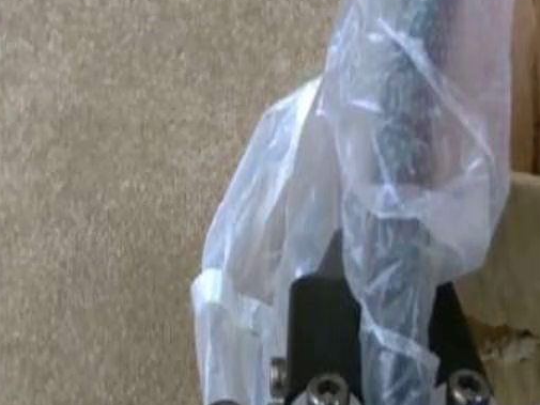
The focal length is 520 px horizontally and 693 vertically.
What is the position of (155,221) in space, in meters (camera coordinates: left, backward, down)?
(0.083, -0.392, 0.011)

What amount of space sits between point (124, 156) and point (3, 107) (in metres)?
0.093

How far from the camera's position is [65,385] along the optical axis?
0.342 meters

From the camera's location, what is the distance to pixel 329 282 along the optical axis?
123 millimetres

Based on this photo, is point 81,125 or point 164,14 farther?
point 164,14

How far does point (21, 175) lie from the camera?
39.3cm

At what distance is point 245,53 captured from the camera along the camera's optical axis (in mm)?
459

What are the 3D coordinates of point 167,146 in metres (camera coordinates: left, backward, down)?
(0.078, -0.416, -0.031)

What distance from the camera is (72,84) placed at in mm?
426

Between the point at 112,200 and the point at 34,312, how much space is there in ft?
0.261

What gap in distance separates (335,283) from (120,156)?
1.035 feet

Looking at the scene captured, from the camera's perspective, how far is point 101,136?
1.354 feet

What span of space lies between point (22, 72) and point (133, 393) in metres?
0.211

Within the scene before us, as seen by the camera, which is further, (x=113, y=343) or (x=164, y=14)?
(x=164, y=14)

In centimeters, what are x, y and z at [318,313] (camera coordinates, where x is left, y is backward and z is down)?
(-1.1, -11.6, 1.9)

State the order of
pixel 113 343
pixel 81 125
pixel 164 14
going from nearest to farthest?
pixel 113 343 < pixel 81 125 < pixel 164 14

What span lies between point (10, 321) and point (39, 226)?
0.177ft

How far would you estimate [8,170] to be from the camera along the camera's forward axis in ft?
1.289

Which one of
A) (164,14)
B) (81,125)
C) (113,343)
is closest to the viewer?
(113,343)

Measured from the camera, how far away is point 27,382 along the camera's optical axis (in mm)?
340

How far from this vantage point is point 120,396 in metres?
0.343

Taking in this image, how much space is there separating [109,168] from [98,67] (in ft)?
0.229
